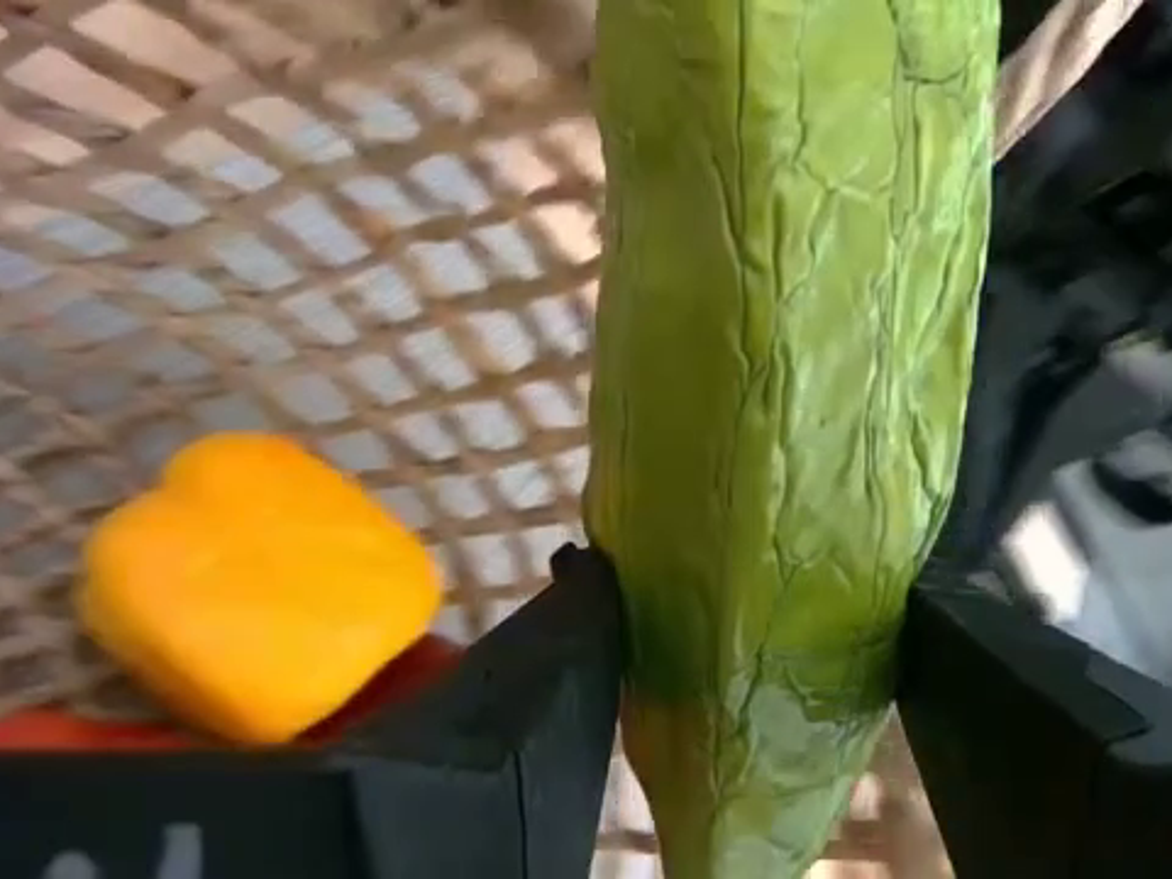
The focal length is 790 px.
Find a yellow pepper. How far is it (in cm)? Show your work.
Location: (257, 596)
Opposite edges: (156, 489), (356, 689)
Apparent span = √((356 − 156)² + (689 − 489)²) = 283 px
True span ≈ 6.8 cm
Distance from the camera = focal length × true span / apparent span = 790 × 6.8 / 283 = 19.0 cm
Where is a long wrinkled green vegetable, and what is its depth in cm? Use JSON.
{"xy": [794, 111], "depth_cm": 7.0}
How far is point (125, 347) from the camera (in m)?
0.210
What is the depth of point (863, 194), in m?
0.075
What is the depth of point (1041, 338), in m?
0.230
